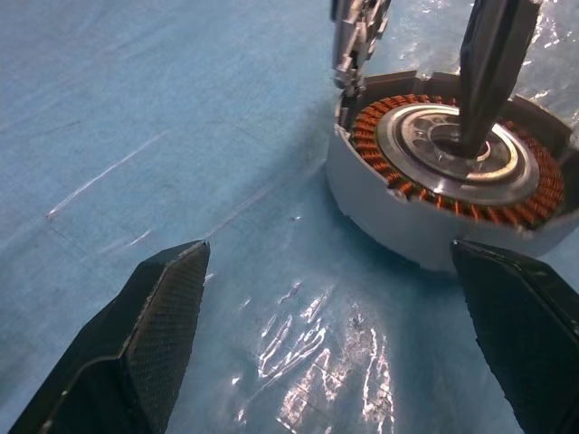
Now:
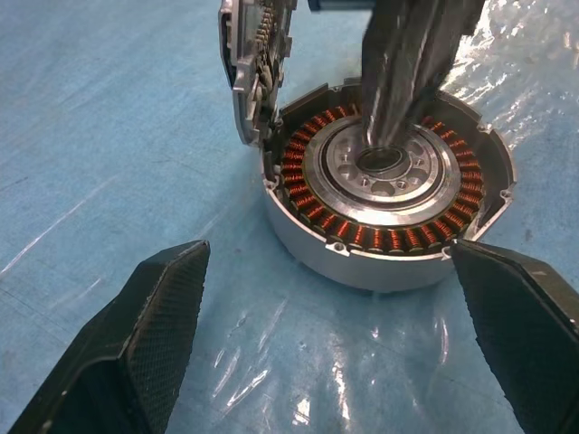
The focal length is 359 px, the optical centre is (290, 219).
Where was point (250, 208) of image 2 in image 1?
[306, 179]
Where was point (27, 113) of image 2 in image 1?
[79, 56]
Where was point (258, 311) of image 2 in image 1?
[310, 282]
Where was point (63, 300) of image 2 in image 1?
[113, 247]
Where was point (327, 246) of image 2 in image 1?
moved
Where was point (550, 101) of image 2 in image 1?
out of view
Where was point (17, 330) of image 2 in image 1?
[66, 271]
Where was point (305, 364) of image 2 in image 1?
[356, 340]
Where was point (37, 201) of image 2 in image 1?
[88, 145]
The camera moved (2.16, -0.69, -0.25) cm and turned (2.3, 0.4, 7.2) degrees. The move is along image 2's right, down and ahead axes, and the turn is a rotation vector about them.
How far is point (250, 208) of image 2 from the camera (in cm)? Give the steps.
Same point in image 1: (306, 179)
Lens distortion: small
Corrected for the turn = (306, 179) rotated by (-2.3, -0.4, -7.2) degrees = (299, 192)
Shift in x = 299 - 250 = 49 px
Pixels from centre = 299 - 290 = 9 px
Depth = (focal length * move right - pixels from centre * move ahead) / shift = (359 * 2.16 - 9 * (-0.25)) / 49 = (775.44 - (-2.25)) / 49 = 777.69 / 49 = 15.9 cm
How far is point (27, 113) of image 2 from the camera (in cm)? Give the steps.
Same point in image 1: (79, 56)
Lens distortion: small
Corrected for the turn = (79, 56) rotated by (-2.3, -0.4, -7.2) degrees = (61, 100)
Shift in x = 61 - 27 = 34 px
Pixels from centre = 61 - 290 = -229 px
Depth = (focal length * move right - pixels from centre * move ahead) / shift = (359 * 2.16 - (-229) * (-0.25)) / 34 = (775.44 - 57.25) / 34 = 718.19 / 34 = 21.1 cm
